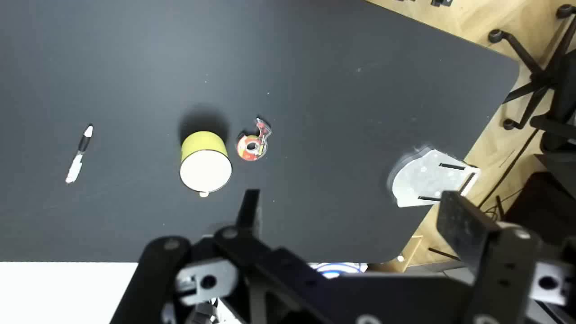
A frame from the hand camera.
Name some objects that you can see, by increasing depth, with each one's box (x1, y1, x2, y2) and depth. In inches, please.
yellow mug: [180, 131, 232, 198]; 23.8 in
white and black pen: [66, 124, 94, 184]; 24.7 in
red tape dispenser: [237, 118, 271, 161]; 27.4 in
black office chair: [488, 4, 576, 151]; 57.9 in

